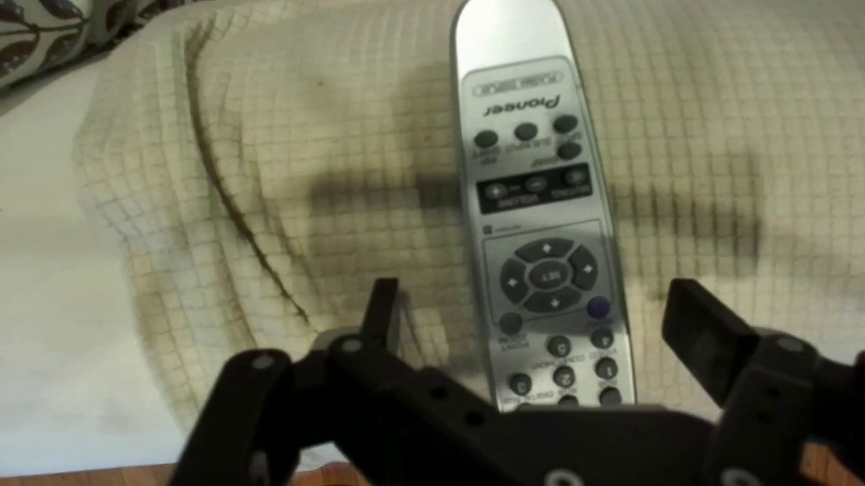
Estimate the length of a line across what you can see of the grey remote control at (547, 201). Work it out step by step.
Actual span ~ 4.3 cm
Opposite edges: (465, 213), (605, 193)
Span in the image = sqrt((605 - 465)**2 + (213 - 193)**2) = 141 px
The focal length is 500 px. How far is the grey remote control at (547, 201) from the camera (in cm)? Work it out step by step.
Depth = focal length * actual span / span in the image = 500 * 4.3 / 141 = 15.2 cm
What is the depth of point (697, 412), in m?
0.198
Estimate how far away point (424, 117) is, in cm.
17.5
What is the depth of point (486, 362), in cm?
16.1
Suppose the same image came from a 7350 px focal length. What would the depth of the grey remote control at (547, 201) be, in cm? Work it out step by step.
Depth = focal length * actual span / span in the image = 7350 * 4.3 / 141 = 224.1 cm
